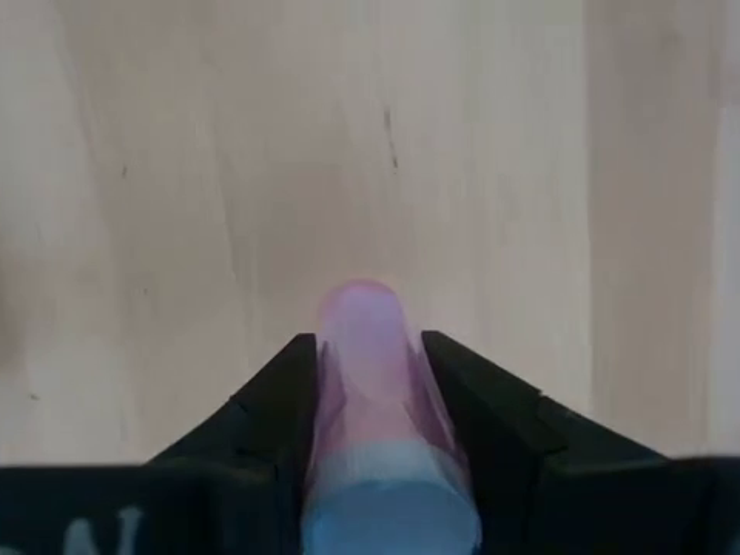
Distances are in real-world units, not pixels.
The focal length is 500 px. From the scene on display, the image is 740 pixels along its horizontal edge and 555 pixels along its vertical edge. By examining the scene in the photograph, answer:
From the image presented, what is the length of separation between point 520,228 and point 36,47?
199mm

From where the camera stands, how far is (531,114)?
19.2 cm

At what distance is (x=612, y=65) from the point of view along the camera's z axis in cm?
19.1

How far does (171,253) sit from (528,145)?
14.6cm

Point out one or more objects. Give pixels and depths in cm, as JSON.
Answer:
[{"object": "pinkish bottle", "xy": [359, 363], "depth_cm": 9.9}]

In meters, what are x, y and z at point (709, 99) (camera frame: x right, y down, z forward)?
(0.127, -0.067, 0.196)

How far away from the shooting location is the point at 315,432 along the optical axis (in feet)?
0.264

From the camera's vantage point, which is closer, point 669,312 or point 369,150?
point 369,150

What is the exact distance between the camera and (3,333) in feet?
0.634

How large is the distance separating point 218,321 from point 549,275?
136mm

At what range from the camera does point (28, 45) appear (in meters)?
0.174

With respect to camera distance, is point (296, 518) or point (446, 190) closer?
point (296, 518)

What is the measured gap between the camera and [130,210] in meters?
0.188

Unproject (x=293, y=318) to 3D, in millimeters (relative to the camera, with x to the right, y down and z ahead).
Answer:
(-32, 17, 201)

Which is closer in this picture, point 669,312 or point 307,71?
point 307,71

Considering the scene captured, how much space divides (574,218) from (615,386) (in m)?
0.074

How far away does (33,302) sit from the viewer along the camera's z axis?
0.192 m

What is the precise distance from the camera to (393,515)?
0.227 ft
